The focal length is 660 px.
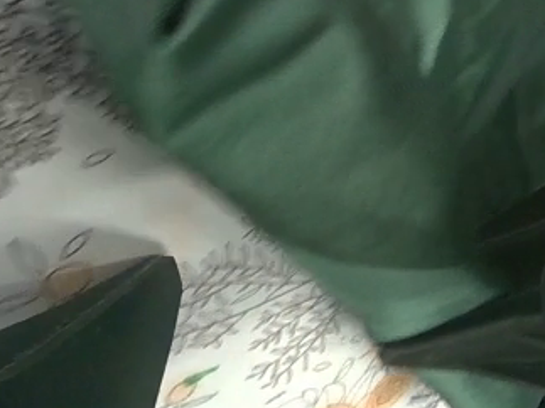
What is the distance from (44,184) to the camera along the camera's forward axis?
0.416 feet

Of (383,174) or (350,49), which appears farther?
(383,174)

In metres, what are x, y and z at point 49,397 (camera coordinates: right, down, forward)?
(-0.031, 0.027, 0.098)

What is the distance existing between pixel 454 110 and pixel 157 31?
0.312 feet

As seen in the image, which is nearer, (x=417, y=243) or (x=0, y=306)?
(x=0, y=306)

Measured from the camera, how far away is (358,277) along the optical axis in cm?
18.3

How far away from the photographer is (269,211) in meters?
0.16

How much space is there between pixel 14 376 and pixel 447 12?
12.8 cm

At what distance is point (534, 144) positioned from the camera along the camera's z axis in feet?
0.68

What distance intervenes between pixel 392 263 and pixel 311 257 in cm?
2.4

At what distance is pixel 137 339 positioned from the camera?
0.433 ft

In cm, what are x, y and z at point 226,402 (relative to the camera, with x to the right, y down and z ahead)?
(-1.3, 5.9, 20.2)

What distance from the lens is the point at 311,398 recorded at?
23.3cm

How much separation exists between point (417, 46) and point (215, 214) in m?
0.07

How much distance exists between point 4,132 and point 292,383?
13.5 cm

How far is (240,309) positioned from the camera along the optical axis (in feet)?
0.59

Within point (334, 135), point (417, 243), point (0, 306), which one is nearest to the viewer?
point (0, 306)

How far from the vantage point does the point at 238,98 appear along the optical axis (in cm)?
13.7

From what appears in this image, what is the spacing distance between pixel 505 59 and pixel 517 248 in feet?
0.18

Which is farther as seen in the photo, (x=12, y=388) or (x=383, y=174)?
(x=383, y=174)

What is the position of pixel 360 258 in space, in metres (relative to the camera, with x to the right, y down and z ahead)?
(0.024, 0.015, 0.182)

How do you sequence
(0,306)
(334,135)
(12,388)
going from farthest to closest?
1. (334,135)
2. (0,306)
3. (12,388)

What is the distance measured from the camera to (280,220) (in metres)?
0.16
